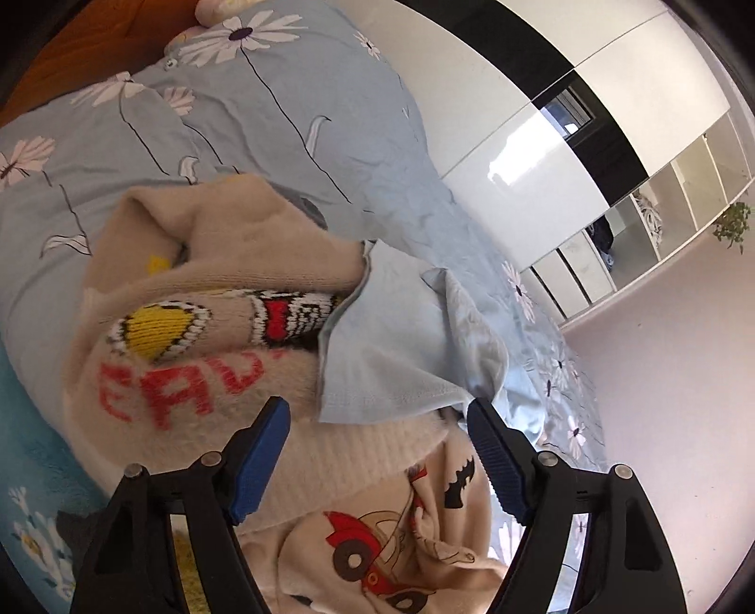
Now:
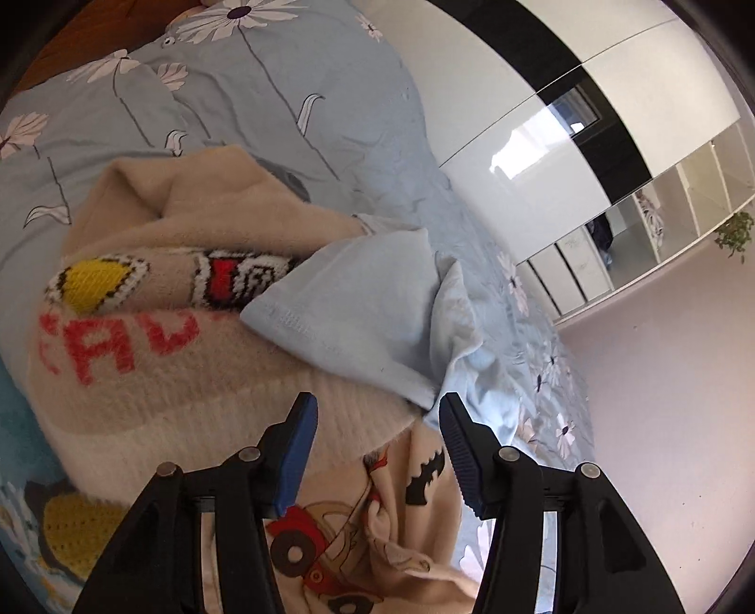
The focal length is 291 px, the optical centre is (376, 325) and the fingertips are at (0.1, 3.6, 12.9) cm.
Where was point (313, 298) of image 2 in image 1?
[358, 333]
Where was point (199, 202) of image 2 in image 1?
[225, 233]
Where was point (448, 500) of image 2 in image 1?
[480, 501]
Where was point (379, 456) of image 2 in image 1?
[420, 468]
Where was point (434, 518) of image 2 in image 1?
[469, 517]
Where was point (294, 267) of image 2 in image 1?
[337, 303]
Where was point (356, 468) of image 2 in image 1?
[400, 480]
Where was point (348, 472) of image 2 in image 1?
[394, 484]
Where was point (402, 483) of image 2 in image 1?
[441, 489]
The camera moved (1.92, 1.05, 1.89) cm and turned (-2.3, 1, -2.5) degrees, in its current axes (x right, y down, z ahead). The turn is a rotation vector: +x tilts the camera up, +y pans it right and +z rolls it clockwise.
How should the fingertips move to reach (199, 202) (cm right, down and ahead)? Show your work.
In image 1: (225, 233)
Lens distortion: too large to triangulate
Depth by eye ≈ 20.7 cm
Right of the camera ≈ -15.7 cm
Down from the camera ≈ -10.9 cm
From the fingertips = (right, down, depth) - fingertips = (-15.7, -10.9, 20.7) - (0.1, 3.6, 12.9) = (-15.8, -14.5, 7.8) cm
If I closed now, would that point be between the fingertips? no
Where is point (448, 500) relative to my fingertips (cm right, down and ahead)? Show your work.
In image 1: (480, 501)
Lens distortion: too large to triangulate
Depth by eye ≈ 14.9 cm
Right of the camera ≈ 4.4 cm
Down from the camera ≈ 10.6 cm
From the fingertips = (right, down, depth) - fingertips = (4.4, 10.6, 14.9) - (0.1, 3.6, 12.9) = (4.3, 7.0, 2.0) cm
If I closed now, would that point be between the fingertips? no
